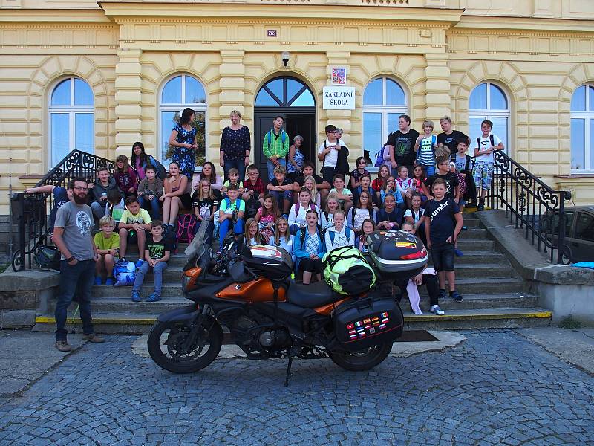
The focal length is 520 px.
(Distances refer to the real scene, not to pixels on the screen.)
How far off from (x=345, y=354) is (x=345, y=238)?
2.74 metres

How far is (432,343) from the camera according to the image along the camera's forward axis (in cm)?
629

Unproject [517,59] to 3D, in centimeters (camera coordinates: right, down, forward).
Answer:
(585, -435, 1379)

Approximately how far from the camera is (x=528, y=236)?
8.98m

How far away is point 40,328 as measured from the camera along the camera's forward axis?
696 centimetres

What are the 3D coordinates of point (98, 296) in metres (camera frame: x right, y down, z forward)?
(-2.89, 1.08, 7.57)

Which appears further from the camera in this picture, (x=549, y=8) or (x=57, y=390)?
(x=549, y=8)

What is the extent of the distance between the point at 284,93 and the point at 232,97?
1425 mm

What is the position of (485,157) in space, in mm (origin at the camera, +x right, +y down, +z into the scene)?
(3722, -1285, 10266)

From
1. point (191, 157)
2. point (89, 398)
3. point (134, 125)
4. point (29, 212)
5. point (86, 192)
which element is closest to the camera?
point (89, 398)

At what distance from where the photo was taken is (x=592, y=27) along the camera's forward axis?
1378 cm

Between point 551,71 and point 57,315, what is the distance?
43.8ft

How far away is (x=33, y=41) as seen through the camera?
13102 millimetres

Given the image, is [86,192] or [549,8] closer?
[86,192]

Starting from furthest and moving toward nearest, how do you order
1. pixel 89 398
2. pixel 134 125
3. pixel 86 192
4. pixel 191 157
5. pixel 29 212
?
pixel 134 125
pixel 191 157
pixel 29 212
pixel 86 192
pixel 89 398

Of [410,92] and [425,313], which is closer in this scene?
[425,313]

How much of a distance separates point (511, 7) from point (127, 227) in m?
11.5

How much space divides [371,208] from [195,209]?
119 inches

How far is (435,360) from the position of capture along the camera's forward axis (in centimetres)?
568

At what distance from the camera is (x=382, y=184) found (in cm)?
938

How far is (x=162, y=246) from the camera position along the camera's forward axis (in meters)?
8.00

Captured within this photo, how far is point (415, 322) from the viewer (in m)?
7.10

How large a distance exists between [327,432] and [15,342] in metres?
4.47
